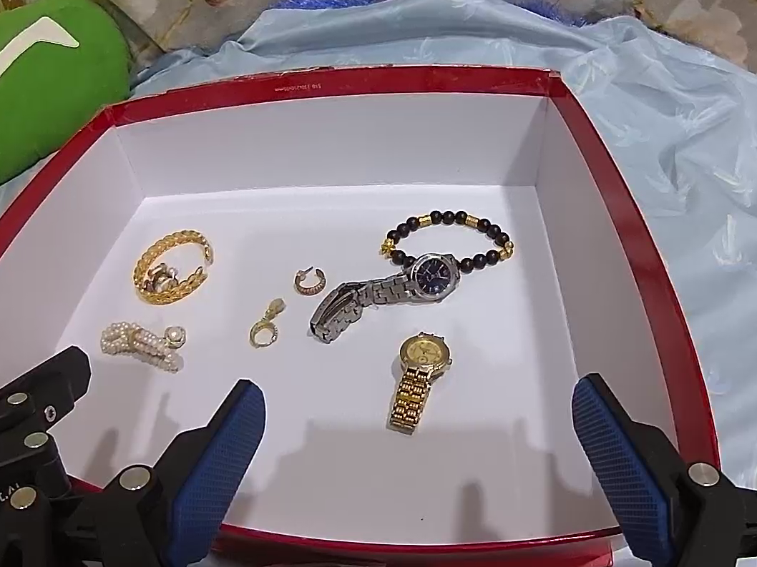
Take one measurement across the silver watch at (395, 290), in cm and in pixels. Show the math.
Actual span ≈ 8.4 cm
Endpoints: (311, 322), (458, 267)
Span in pixels = sqrt((458 - 311)^2 + (322 - 267)^2) = 157 px
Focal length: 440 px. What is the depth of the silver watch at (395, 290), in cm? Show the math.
Depth = focal length * actual span / span in pixels = 440 * 8.4 / 157 = 23.5 cm
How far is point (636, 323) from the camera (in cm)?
14.9
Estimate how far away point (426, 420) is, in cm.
19.4
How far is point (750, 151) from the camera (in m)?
0.328
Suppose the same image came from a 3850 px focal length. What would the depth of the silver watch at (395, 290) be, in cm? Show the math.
Depth = focal length * actual span / span in pixels = 3850 * 8.4 / 157 = 206.0 cm
